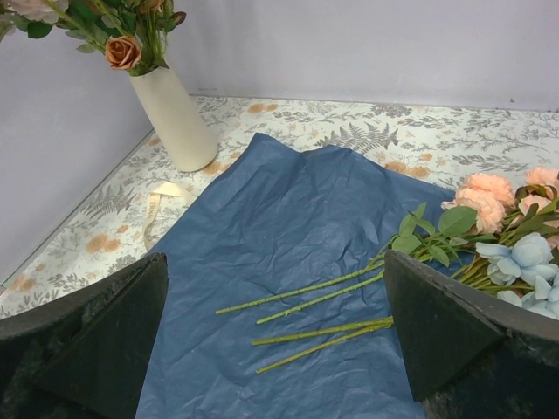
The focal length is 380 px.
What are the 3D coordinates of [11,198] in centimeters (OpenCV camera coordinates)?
(-55.7, -2.3, 77.5)

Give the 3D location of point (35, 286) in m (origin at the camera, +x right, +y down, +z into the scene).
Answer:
(-0.446, 0.141, 0.678)

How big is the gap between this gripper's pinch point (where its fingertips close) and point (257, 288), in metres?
0.409

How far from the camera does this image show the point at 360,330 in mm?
457

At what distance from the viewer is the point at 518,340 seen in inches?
2.61

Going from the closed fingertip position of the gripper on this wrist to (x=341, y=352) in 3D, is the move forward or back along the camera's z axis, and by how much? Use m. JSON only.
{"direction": "forward", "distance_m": 0.298}

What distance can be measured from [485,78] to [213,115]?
22.65 inches

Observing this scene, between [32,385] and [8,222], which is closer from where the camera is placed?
[32,385]

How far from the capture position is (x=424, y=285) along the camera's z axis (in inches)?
4.21

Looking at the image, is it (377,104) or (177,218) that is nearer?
(177,218)

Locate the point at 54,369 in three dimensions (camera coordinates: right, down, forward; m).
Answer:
(-0.045, 0.032, 0.074)

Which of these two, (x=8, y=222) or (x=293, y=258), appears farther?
(x=8, y=222)

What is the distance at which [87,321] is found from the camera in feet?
0.285

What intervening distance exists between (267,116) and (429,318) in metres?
0.777

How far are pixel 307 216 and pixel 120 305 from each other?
472mm

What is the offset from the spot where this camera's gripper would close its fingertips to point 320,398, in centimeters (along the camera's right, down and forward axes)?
(4.8, 19.3, 27.2)

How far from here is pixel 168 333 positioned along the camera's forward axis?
0.537 m

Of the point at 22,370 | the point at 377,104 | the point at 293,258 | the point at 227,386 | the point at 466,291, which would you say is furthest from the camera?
the point at 377,104

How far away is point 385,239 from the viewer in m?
0.535

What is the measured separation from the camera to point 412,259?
127 millimetres

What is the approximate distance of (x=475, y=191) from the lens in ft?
1.551

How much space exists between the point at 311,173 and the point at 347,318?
0.236 metres

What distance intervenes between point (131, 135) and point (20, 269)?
1.392ft

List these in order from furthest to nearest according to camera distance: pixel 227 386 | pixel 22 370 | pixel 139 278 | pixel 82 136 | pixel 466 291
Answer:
pixel 82 136, pixel 227 386, pixel 139 278, pixel 466 291, pixel 22 370

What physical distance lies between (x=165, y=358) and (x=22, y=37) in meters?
0.679

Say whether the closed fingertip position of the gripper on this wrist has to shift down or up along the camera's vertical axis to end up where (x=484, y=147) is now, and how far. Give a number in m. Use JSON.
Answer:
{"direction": "up", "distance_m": 0.120}

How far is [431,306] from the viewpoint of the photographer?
103 mm
